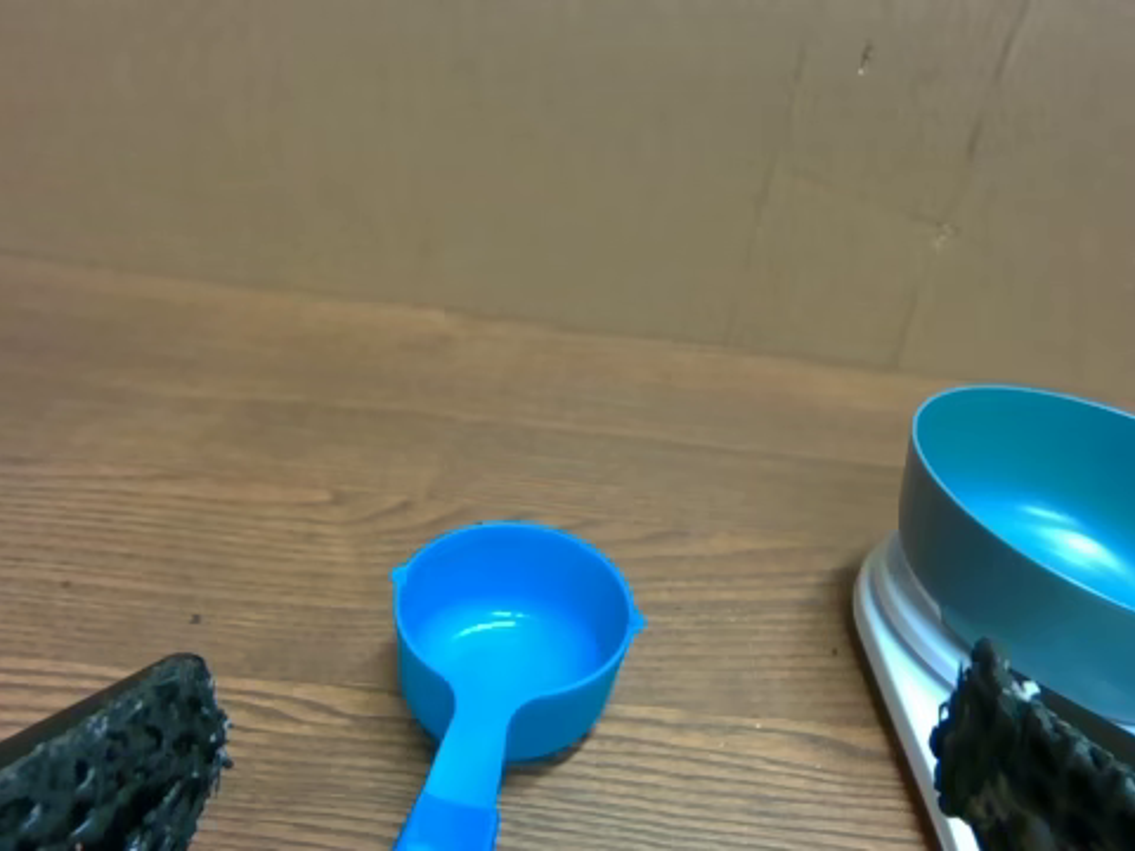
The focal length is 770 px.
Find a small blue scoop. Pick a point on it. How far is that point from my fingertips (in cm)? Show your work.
Where the fingertips would meet: pixel (591, 699), depth ≈ 9.5 cm
Small blue scoop: pixel (519, 622), depth ≈ 31.8 cm
Forward = object depth - fingertip depth = 31.8 - 9.5 = 22.3 cm
Right of the fingertips ≈ -3.2 cm
Down from the fingertips ≈ 4.7 cm
Total distance = sqrt(forward^2 + right^2 + down^2) = sqrt(22.3^2 + (-3.2)^2 + 4.7^2) = 23.0 cm
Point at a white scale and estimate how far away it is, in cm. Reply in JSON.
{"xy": [913, 651], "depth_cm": 31.7}
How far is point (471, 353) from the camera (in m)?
0.55
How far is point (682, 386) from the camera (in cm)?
55.7
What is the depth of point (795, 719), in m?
0.31
